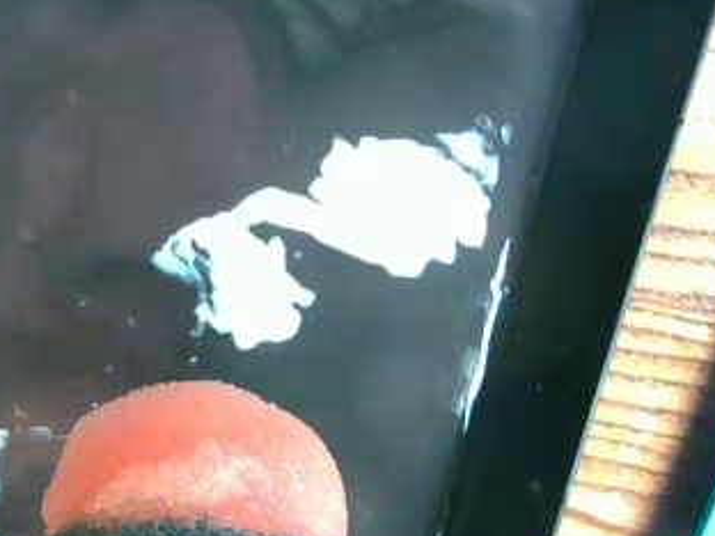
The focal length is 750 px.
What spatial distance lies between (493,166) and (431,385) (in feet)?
0.185

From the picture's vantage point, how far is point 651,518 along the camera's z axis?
21.5cm

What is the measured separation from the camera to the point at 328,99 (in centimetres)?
18.0

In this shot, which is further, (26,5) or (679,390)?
(679,390)

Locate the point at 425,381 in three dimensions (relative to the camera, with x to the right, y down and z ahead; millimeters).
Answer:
(16, 29, 192)

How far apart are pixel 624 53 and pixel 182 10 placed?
99 millimetres

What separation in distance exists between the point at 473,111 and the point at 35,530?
0.487 feet

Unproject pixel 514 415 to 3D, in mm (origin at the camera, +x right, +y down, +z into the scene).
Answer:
(37, 36, 184)

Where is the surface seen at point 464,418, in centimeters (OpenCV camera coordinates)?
(2.6, 3.8, 19.5)

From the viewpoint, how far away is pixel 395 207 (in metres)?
0.186

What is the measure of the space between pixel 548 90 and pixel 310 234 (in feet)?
0.223

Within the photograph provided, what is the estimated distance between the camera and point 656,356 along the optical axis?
8.36 inches

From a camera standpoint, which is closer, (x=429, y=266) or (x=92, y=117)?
(x=92, y=117)

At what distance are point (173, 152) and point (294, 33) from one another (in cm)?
4.0

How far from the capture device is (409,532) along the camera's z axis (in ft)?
0.638

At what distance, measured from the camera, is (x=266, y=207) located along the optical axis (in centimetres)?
17.8

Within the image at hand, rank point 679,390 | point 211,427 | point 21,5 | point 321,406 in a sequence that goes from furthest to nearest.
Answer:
point 679,390 > point 321,406 > point 21,5 > point 211,427

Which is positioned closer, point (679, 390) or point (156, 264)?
point (156, 264)

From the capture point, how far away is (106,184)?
16.8cm

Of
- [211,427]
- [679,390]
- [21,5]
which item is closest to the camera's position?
[211,427]

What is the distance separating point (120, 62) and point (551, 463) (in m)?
0.131

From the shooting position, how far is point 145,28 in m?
0.168

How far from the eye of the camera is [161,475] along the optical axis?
0.069 metres
